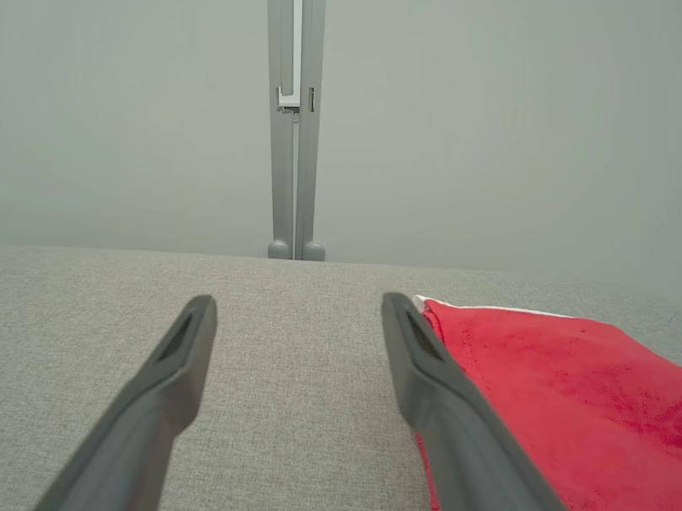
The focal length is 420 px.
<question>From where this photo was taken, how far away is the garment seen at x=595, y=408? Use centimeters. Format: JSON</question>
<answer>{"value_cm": 23.4}</answer>
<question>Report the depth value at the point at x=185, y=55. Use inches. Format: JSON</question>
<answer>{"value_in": 23.9}</answer>
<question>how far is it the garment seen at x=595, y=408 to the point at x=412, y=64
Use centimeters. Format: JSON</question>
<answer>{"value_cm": 53.0}</answer>
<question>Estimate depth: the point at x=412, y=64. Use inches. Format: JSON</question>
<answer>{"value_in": 24.6}</answer>
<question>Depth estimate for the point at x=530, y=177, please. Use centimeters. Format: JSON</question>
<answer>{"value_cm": 71.3}</answer>
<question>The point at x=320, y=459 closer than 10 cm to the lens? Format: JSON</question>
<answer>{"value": false}</answer>
